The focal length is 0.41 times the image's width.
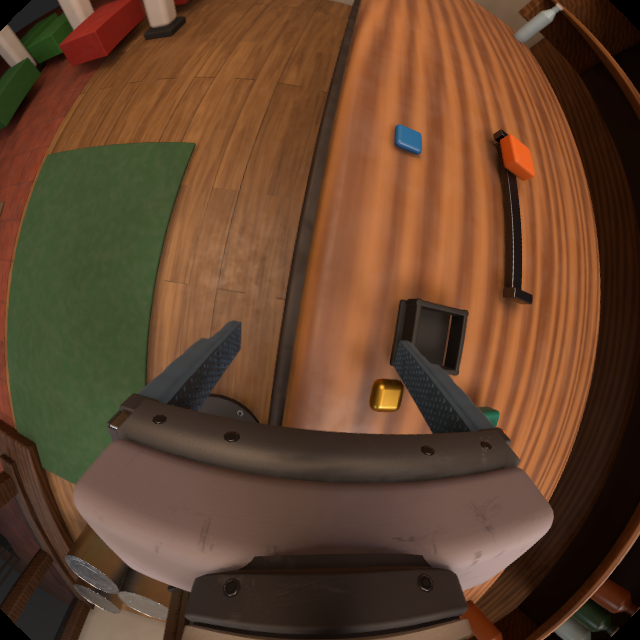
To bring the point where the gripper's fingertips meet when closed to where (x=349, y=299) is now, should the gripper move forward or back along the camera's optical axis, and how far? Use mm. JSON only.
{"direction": "forward", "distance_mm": 46}

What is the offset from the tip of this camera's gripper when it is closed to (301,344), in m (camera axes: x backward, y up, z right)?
(-0.047, -0.004, -0.018)

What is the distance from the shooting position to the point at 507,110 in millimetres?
315

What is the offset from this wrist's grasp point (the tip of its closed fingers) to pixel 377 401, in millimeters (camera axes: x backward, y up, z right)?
(2, -47, 48)

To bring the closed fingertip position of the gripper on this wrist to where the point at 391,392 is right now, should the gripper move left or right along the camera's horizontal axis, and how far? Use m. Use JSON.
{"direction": "right", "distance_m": 0.060}

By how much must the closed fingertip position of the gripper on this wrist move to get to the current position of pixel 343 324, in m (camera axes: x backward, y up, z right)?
(-0.046, 0.016, 0.023)

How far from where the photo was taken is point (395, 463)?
6.3 centimetres

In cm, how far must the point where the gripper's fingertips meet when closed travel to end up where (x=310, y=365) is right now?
4.9

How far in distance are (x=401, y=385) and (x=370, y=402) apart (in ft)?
0.10

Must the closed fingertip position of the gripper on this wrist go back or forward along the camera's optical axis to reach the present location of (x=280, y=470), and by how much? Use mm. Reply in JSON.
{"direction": "back", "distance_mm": 150}

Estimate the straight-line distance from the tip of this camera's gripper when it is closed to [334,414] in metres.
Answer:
0.09

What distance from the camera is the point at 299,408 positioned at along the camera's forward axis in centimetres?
25.0

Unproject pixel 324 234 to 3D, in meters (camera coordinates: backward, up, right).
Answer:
(-0.250, 0.086, 0.004)

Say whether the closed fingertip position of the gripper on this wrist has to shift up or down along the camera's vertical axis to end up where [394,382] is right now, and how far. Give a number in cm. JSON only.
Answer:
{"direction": "down", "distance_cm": 3.3}

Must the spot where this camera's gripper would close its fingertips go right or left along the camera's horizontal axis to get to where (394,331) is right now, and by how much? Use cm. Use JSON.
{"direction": "right", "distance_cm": 7.8}

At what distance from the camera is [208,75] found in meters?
0.95

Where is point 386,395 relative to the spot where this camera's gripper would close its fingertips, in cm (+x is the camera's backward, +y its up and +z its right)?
(0.2, -4.2, 5.5)

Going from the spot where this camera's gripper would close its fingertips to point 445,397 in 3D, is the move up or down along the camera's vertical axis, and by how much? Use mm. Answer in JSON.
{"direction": "down", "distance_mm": 21}

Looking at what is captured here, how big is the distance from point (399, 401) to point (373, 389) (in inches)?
1.03

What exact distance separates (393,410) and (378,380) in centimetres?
3.1
